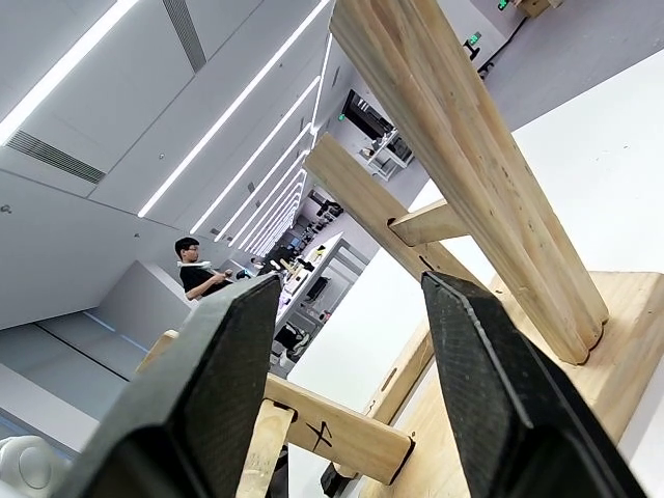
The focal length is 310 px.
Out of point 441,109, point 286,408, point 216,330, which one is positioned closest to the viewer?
point 216,330

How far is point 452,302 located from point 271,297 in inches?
1.97

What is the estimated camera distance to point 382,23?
11.6 centimetres

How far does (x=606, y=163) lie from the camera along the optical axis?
30.1 cm

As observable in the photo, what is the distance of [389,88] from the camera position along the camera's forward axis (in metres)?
0.124

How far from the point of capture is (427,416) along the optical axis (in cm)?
27.0

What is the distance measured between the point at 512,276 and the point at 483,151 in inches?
2.39

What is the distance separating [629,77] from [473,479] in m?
0.492

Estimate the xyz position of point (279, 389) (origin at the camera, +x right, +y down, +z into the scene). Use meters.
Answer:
(-0.049, 0.095, 0.239)

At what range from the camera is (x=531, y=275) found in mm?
150

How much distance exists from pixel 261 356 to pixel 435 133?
10.7 cm

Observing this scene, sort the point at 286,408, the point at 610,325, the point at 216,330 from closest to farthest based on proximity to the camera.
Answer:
the point at 216,330 < the point at 610,325 < the point at 286,408

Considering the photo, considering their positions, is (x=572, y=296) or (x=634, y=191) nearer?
(x=572, y=296)

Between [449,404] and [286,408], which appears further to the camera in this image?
[286,408]

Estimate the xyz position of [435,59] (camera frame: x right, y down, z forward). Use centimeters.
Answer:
(3.6, -8.1, 12.5)

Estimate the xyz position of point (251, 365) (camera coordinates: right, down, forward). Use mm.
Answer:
(-23, 25, 79)

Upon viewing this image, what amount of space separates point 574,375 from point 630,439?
3.6 centimetres

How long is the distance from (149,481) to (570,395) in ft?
0.237

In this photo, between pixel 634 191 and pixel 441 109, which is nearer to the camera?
pixel 441 109

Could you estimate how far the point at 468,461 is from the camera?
0.235 ft

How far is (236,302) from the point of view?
0.234ft

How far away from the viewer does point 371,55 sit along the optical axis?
12.0 cm

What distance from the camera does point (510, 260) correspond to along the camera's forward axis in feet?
0.484
